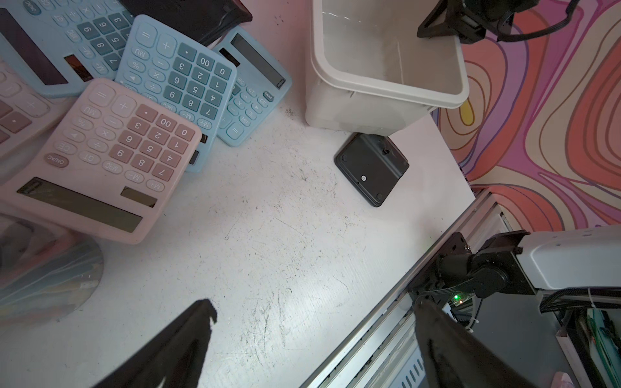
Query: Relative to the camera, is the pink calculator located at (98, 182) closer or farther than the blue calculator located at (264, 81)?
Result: Closer.
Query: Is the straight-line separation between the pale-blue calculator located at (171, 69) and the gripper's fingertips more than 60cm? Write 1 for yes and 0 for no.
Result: 0
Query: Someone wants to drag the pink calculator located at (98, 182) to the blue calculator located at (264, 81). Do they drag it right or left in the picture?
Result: Right.
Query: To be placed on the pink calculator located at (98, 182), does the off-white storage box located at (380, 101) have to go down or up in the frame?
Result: Down.
